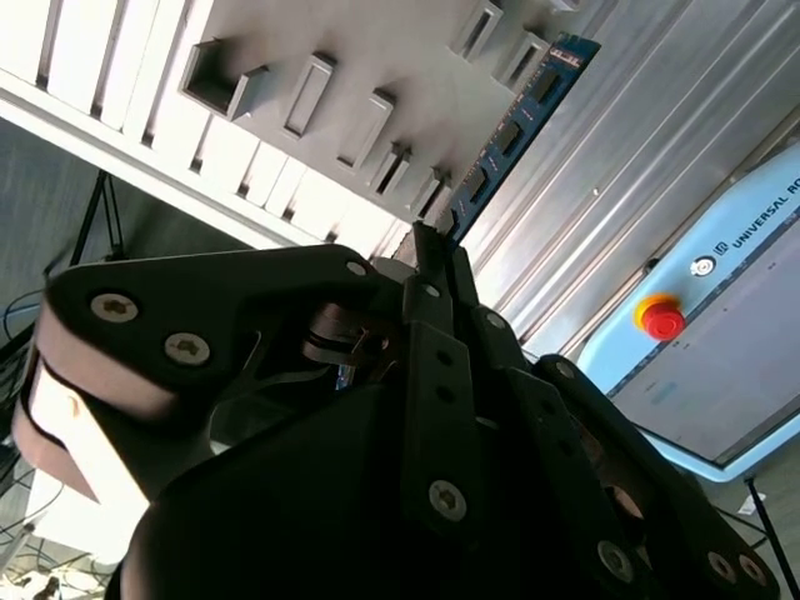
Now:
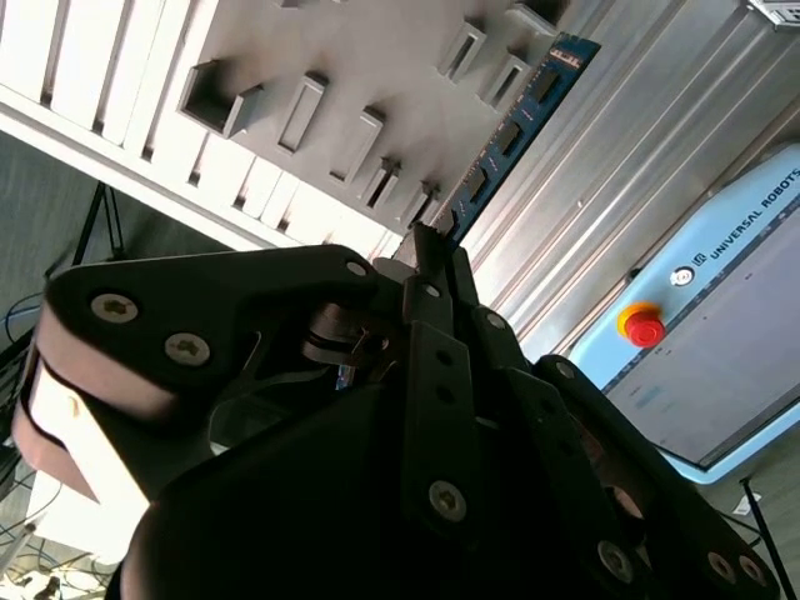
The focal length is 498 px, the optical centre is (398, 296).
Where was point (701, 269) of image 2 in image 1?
[723, 258]
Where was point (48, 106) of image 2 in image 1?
[44, 89]
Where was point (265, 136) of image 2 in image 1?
[270, 120]
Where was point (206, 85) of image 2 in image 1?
[209, 65]
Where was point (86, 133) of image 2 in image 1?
[85, 117]
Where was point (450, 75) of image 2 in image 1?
[464, 55]
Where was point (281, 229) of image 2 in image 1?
[287, 218]
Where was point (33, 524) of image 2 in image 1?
[32, 524]
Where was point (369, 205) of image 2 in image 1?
[378, 192]
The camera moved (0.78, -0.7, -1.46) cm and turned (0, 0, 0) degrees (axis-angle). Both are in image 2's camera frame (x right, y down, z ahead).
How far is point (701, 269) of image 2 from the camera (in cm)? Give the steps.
Match in image 1: (723, 258)
Lens distortion: small
Without the rotation = (723, 258) rotated by (0, 0, 0) degrees = (723, 258)
Parallax in x = 723 − 701 = 22 px
Pixels from centre = 723 − 398 = 325 px
Depth = (focal length × move right − pixels from centre × move ahead) ÷ parallax = (498 × 0.78 − 325 × (-1.46)) ÷ 22 = (388.44 − (-474.5)) ÷ 22 = 862.94 ÷ 22 = 39.2 cm
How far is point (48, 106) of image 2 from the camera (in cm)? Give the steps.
Match in image 1: (44, 89)
Lens distortion: small
Without the rotation = (44, 89) rotated by (0, 0, 0) degrees = (44, 89)
Parallax in y = 89 − 106 = -17 px
Pixels from centre = 89 − 296 = -207 px
Depth = (focal length × move down − pixels from centre × move ahead) ÷ parallax = (498 × (-0.7) − (-207) × (-1.46)) ÷ (-17) = (-348.6 − 302.22) ÷ (-17) = -650.82 ÷ (-17) = 38.3 cm
